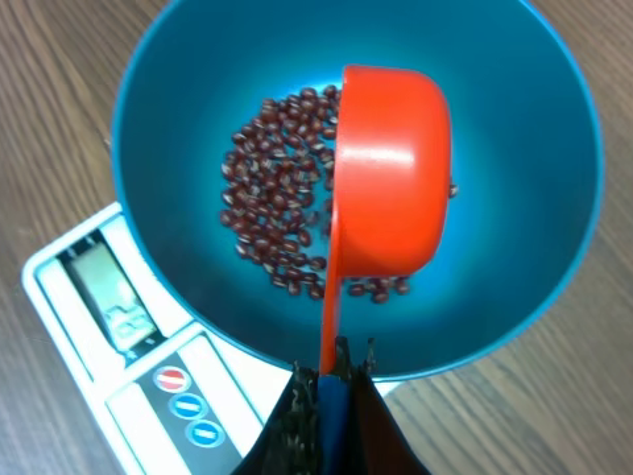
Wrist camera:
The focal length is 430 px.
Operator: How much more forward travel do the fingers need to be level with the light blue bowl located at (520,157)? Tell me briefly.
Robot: 106 mm.
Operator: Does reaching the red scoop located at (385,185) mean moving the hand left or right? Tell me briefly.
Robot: Looks like right.
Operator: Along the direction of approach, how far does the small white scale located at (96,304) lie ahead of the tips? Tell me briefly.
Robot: Around 101 mm to go.
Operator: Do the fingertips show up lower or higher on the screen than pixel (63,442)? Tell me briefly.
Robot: In the photo, the fingertips appear higher than pixel (63,442).
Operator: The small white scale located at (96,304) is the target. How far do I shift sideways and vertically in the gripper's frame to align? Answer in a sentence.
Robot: Go 120 mm left and 44 mm down.
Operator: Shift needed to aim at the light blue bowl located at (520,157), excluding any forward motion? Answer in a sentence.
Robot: Adjust 74 mm right and 26 mm up.
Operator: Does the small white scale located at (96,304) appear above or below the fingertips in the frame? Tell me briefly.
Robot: The small white scale located at (96,304) appears above the fingertips in the frame.
